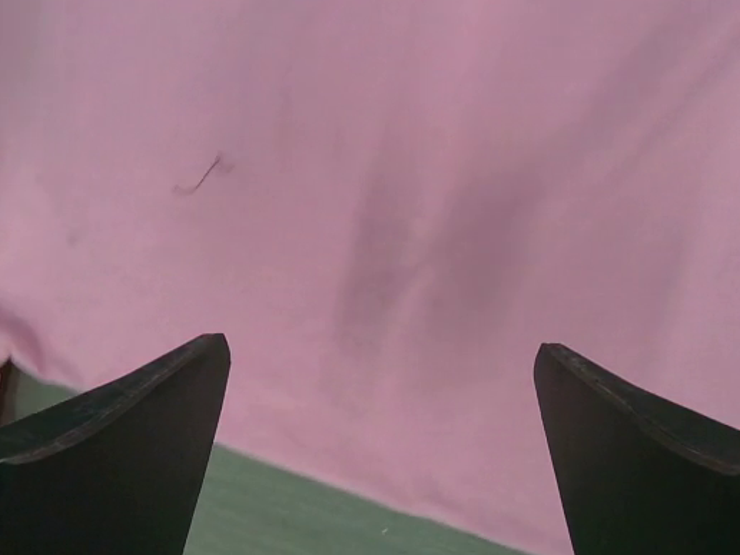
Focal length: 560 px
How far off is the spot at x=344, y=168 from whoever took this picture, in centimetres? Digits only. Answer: 26.6
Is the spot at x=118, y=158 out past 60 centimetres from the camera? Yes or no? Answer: No
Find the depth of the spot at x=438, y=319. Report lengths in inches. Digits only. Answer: 10.3
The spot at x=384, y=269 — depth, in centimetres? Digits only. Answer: 26.5
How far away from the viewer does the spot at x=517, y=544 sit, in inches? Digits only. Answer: 10.3
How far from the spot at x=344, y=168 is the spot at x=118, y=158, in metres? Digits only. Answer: 0.120
